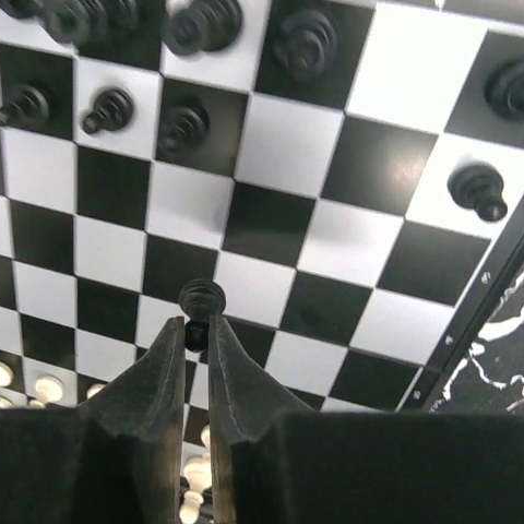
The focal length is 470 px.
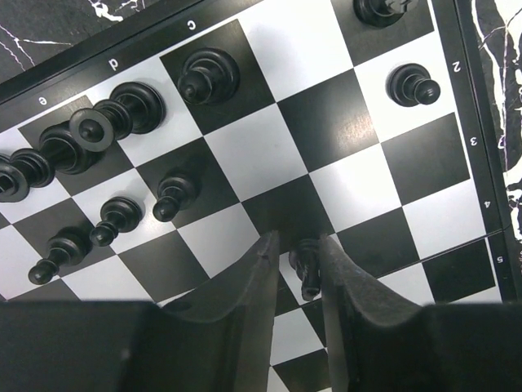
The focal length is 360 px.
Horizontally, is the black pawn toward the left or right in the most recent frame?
left
